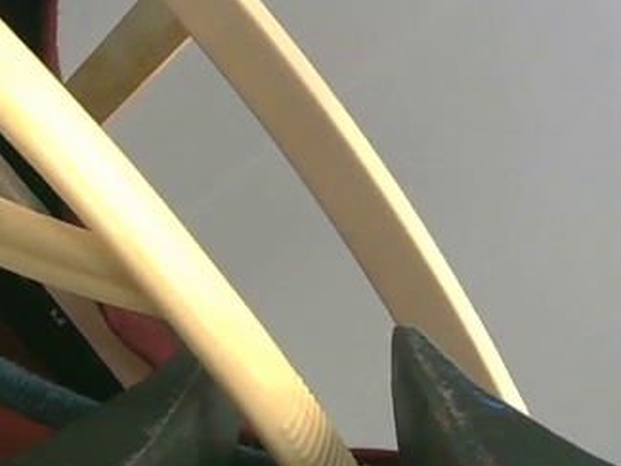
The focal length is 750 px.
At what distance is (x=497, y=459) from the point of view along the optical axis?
0.081 m

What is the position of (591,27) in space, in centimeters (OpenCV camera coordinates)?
(15.5, -11.3, 41.2)

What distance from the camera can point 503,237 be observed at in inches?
19.73

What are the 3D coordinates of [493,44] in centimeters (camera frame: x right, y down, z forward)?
(10.6, -10.8, 43.2)

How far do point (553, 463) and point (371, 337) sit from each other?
1.662 feet

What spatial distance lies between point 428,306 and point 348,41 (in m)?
0.332

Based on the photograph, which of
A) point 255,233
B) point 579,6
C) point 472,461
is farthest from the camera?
point 255,233

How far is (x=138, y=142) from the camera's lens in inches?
21.11

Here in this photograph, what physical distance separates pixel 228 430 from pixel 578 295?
43.8 cm

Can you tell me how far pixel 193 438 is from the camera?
9.6 cm

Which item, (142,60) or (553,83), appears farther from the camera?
(553,83)

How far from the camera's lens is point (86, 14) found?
1.598ft

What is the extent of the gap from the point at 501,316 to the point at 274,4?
0.877 ft

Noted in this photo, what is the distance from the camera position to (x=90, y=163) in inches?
3.62

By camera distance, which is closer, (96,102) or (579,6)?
(96,102)

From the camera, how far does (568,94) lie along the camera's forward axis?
43.6cm

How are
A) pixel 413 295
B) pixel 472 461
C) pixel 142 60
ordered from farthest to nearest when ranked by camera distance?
pixel 142 60, pixel 413 295, pixel 472 461

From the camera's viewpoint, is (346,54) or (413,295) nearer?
(413,295)

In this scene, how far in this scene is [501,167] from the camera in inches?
18.62

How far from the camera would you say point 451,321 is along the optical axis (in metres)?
0.145

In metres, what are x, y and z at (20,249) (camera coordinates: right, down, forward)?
(-0.039, 0.002, 0.100)

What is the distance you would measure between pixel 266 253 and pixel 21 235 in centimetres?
46.2

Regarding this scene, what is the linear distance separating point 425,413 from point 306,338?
19.81 inches
